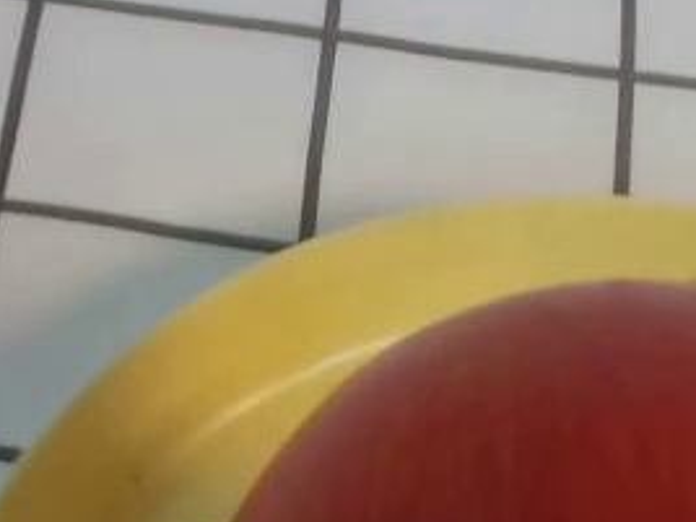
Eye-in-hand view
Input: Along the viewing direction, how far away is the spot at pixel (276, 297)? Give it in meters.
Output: The depth is 0.231 m.
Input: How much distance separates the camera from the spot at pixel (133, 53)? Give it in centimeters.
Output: I'd estimate 26.3 cm.
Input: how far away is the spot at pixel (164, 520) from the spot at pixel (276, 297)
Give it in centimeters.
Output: It's about 3.7 cm.
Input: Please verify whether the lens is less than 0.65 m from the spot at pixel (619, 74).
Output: yes
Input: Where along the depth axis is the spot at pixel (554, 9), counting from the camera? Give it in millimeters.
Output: Around 281 mm.
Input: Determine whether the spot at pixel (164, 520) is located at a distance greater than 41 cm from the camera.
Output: no
